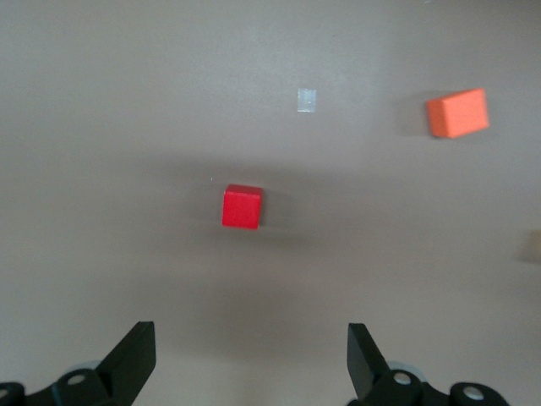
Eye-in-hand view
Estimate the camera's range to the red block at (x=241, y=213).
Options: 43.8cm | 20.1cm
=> 43.8cm
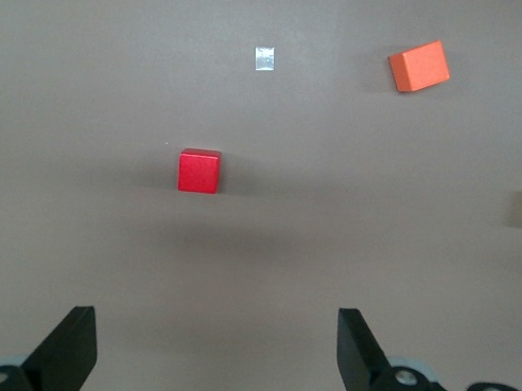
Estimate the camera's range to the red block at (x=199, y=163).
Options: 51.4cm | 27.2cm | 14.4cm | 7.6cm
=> 51.4cm
